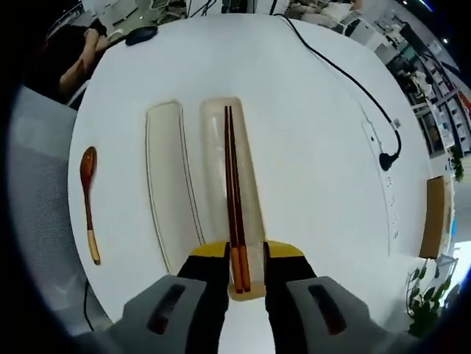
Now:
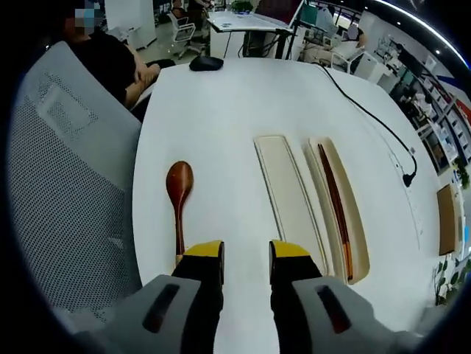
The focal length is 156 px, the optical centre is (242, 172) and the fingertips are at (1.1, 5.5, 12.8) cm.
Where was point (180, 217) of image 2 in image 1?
[87, 200]
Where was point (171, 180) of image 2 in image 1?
[83, 166]
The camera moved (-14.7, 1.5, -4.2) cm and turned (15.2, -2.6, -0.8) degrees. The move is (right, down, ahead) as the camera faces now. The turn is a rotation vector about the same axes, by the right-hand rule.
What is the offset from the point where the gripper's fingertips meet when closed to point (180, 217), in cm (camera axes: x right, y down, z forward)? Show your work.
In image 1: (87, 200)
Lens distortion: too large to triangulate
Depth: about 17.8 cm
Right of the camera: about -7.9 cm
Down from the camera: about 5.7 cm
Offset = (right, down, depth) - fingertips = (-7.9, 5.7, 17.8) - (1.1, 5.5, 12.8) = (-9.0, 0.2, 5.0) cm
Between the fingers? no
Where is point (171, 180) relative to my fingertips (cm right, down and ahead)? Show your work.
In image 1: (83, 166)
Lens distortion: too large to triangulate
Depth: about 19.4 cm
Right of the camera: about -9.7 cm
Down from the camera: about 1.1 cm
Offset = (right, down, depth) - fingertips = (-9.7, 1.1, 19.4) - (1.1, 5.5, 12.8) = (-10.8, -4.4, 6.6) cm
Between the fingers? no
